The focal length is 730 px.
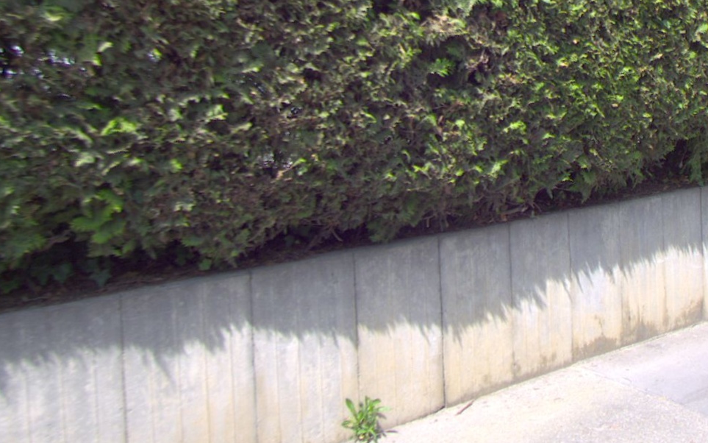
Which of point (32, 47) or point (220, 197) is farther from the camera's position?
point (220, 197)

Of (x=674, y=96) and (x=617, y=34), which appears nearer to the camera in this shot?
(x=617, y=34)

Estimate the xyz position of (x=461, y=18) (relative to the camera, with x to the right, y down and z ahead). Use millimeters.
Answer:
(465, -842, 3063)

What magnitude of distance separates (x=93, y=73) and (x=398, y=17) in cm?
118

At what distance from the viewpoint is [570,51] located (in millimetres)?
3548

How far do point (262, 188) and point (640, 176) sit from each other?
111 inches

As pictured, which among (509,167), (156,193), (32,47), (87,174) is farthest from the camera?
(509,167)

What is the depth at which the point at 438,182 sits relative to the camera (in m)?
3.27

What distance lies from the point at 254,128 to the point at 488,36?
3.89ft

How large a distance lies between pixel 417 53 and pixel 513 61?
0.53 meters

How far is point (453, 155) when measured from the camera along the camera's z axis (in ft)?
10.7

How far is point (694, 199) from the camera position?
482cm

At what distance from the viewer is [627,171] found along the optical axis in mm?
4335

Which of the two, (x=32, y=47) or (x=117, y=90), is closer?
(x=32, y=47)

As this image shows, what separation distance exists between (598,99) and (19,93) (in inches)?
109

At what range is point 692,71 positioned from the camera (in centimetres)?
421

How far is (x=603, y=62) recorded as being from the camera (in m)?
3.71

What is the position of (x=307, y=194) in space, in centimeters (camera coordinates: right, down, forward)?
(-18, -11, 295)

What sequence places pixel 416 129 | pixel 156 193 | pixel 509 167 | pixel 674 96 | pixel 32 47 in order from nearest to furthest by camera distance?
pixel 32 47
pixel 156 193
pixel 416 129
pixel 509 167
pixel 674 96

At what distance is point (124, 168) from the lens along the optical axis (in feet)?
8.40

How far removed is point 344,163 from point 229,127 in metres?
0.59

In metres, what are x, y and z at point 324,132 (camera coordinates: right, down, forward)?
(-0.11, -0.33, 2.82)

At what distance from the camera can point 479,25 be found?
3158 mm
